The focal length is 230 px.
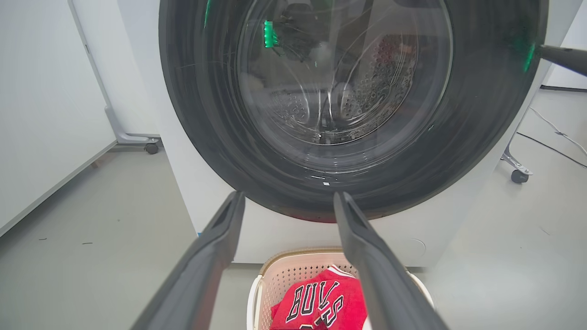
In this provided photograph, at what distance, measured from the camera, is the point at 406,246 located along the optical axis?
1.619ft

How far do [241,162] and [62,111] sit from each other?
817mm

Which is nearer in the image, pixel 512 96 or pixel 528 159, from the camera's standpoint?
pixel 512 96

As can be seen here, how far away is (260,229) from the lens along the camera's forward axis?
1.565 ft

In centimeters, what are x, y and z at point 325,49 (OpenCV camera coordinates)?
(4.5, -16.4, 32.6)

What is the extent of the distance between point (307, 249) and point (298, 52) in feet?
1.16

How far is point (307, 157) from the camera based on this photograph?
402 mm

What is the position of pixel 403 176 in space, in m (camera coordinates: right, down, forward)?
(0.170, 0.024, 0.352)

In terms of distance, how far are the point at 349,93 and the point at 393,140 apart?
0.11 meters

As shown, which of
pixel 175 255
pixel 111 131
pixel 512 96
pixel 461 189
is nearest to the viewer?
pixel 512 96

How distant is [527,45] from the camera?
0.23 meters

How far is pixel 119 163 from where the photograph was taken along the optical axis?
973mm

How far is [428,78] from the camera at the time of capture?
31.6 cm

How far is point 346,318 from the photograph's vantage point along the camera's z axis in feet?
1.16

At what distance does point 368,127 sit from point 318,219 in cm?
18.5

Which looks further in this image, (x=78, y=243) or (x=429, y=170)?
(x=78, y=243)

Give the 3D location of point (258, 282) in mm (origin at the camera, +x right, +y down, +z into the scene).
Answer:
(-62, 205, 380)

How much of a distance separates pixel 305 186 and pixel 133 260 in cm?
54.3

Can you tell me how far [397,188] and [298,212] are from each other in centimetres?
16.8

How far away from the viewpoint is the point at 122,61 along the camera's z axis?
0.81 meters

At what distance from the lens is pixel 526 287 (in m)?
0.52

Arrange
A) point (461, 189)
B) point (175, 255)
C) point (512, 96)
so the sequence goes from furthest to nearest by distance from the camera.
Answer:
point (175, 255)
point (461, 189)
point (512, 96)
